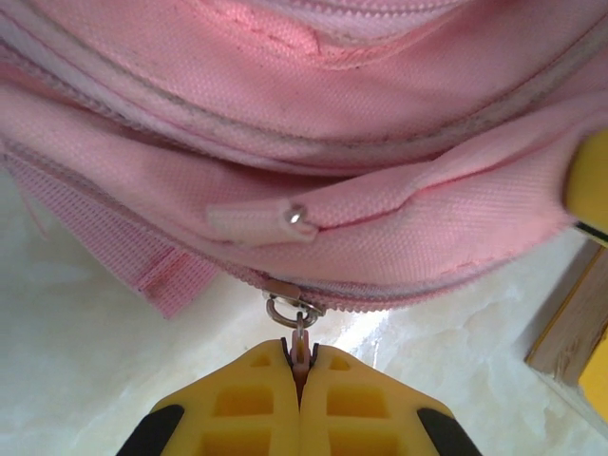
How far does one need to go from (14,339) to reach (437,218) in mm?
120

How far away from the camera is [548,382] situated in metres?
0.16

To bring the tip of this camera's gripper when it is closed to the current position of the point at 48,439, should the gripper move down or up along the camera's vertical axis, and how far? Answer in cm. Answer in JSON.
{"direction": "down", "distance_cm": 2.9}

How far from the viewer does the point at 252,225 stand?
72 millimetres

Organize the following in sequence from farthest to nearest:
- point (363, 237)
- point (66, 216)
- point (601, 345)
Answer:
1. point (601, 345)
2. point (66, 216)
3. point (363, 237)

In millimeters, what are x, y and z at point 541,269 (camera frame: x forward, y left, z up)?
(160, -105, -16)

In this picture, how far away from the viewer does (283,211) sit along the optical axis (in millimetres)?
70

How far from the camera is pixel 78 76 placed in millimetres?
76

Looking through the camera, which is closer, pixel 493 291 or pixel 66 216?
pixel 66 216

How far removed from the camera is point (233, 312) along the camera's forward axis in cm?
12.5

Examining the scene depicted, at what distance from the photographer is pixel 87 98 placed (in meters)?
0.08

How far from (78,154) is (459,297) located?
13.9 centimetres

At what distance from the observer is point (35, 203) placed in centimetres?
10.7

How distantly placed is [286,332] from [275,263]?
0.06 metres

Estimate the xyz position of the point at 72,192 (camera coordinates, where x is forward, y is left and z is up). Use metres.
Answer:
(0.104, 0.063, 0.011)

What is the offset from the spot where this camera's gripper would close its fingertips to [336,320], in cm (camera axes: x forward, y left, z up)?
(4.2, -1.3, 0.2)

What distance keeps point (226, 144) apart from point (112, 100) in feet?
0.08

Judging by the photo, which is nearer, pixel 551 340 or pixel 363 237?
pixel 363 237

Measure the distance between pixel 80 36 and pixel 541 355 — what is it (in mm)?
196

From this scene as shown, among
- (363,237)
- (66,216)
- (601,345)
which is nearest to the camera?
(363,237)

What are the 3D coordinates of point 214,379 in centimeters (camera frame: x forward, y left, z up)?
(7.3, 1.6, -2.9)

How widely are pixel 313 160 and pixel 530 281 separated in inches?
4.92

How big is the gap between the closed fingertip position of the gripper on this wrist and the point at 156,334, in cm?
5.2

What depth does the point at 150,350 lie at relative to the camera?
119 millimetres

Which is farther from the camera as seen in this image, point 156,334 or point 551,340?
point 551,340

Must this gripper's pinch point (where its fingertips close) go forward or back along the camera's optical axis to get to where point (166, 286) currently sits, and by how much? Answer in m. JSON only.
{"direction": "forward", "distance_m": 0.020}

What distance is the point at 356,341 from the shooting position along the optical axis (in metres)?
0.14
